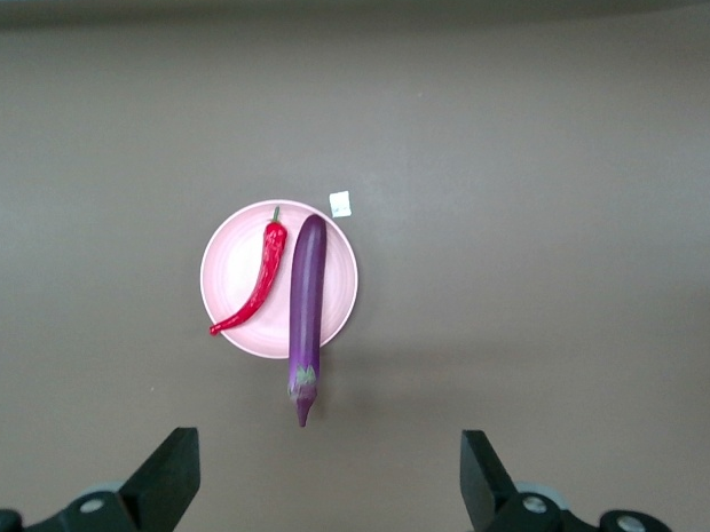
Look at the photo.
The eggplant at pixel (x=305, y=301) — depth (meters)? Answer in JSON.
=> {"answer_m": 0.533}
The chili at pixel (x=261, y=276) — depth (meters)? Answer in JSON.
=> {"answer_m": 0.556}
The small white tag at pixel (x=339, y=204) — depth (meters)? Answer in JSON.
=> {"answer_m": 0.578}
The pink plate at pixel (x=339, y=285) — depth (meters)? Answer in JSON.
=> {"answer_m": 0.568}
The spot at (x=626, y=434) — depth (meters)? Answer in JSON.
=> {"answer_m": 0.562}
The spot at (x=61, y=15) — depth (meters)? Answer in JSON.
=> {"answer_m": 0.592}
